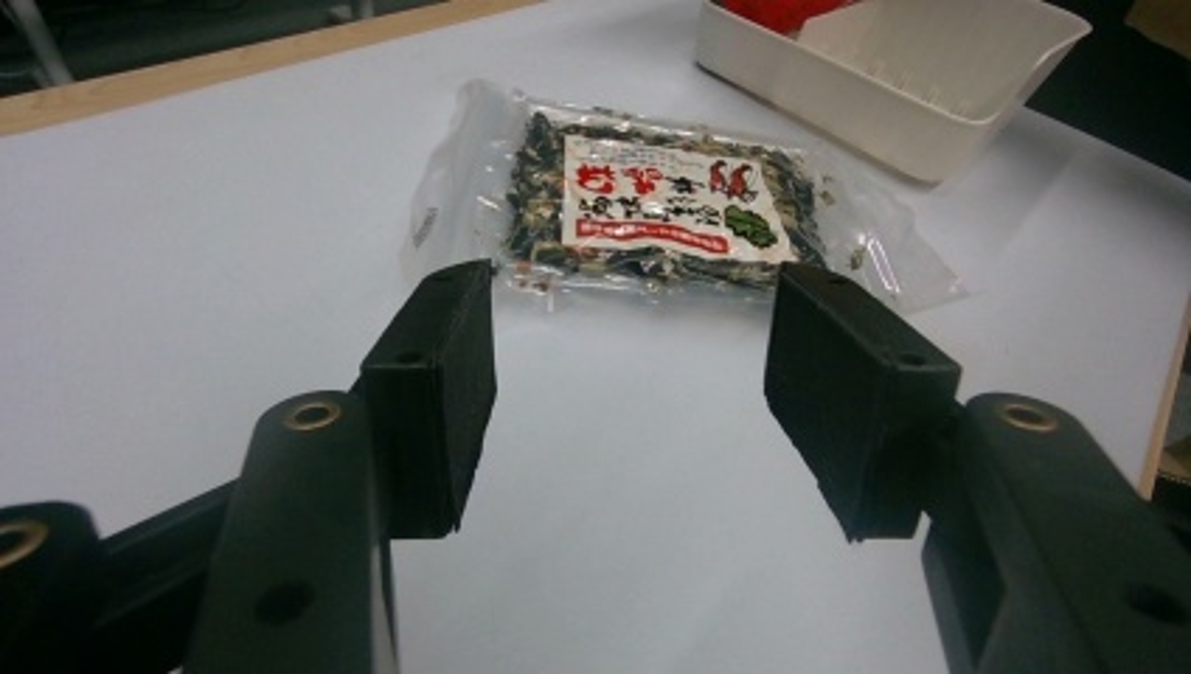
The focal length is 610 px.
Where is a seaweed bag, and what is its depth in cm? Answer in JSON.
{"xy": [605, 200], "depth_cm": 31.8}
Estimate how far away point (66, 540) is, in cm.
5.9
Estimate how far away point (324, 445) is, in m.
0.070
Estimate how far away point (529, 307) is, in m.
0.282
